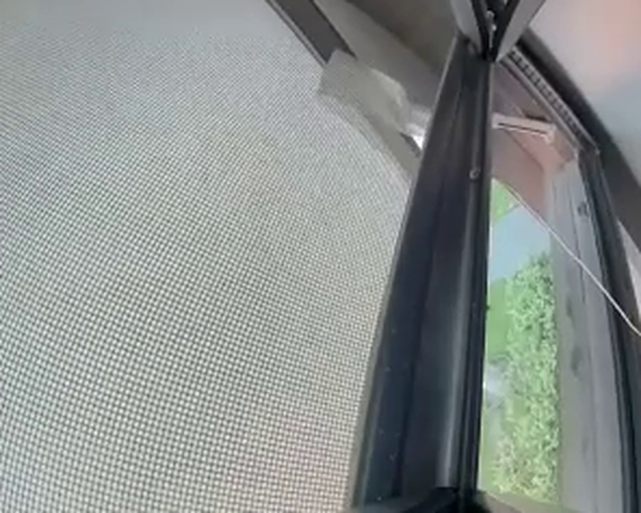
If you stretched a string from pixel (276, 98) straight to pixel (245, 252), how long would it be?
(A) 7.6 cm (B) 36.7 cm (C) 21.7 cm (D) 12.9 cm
C
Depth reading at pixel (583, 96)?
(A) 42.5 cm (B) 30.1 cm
A
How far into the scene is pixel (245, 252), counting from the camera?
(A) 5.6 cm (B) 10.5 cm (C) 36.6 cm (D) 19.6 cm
C
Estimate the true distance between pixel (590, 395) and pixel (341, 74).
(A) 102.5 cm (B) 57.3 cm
B
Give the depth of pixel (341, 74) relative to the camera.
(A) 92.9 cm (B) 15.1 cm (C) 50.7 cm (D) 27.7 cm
C
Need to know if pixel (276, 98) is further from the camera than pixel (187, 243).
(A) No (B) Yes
B
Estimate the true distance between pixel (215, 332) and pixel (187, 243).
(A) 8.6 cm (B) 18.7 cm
A
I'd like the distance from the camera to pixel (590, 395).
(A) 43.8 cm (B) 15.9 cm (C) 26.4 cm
C
